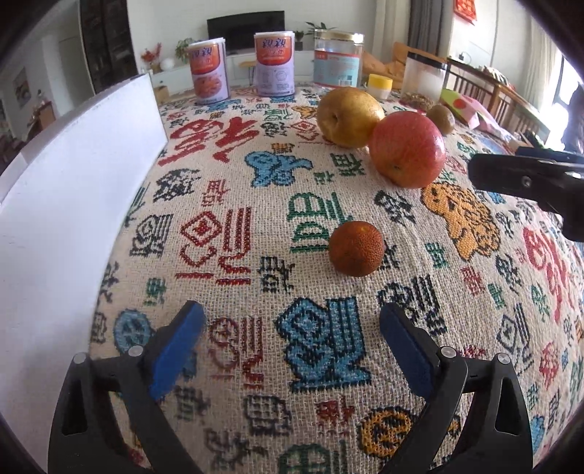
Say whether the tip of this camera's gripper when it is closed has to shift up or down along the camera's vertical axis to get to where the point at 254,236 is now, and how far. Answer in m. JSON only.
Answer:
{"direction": "up", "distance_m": 0.038}

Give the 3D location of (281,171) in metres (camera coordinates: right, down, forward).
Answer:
(-0.006, -0.061, 0.187)

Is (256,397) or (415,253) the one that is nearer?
(256,397)

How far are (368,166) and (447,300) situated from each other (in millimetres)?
134

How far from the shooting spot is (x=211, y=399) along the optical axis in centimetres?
8.6

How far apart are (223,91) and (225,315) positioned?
36.5 centimetres

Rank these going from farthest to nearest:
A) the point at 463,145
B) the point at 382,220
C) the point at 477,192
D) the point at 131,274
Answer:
the point at 463,145
the point at 477,192
the point at 382,220
the point at 131,274

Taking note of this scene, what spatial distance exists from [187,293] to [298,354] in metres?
0.07

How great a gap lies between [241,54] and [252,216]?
2738 millimetres

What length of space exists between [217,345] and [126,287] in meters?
0.08

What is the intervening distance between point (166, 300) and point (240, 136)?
19.4 centimetres

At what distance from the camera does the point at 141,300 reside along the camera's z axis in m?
0.12

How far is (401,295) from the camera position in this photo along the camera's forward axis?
11.8cm

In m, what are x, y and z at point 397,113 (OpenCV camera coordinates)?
(0.089, -0.105, 0.148)

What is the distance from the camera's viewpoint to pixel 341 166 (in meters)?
0.19

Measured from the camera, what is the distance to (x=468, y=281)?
119 mm

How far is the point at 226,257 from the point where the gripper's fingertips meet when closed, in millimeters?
46

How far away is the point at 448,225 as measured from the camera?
0.15 meters

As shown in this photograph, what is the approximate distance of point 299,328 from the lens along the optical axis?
0.11 meters

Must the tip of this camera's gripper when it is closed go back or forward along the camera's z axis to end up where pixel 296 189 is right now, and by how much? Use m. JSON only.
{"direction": "forward", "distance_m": 0.043}

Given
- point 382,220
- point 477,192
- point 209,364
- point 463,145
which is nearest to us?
point 209,364

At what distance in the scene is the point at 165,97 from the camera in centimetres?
191.1

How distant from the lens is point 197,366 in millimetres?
96

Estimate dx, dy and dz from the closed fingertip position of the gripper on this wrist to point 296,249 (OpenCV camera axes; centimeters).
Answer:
(0.5, -3.0, 0.8)

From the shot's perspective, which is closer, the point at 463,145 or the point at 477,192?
the point at 477,192

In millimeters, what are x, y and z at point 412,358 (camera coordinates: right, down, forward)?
(49, 47, 71)

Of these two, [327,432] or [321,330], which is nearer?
[327,432]
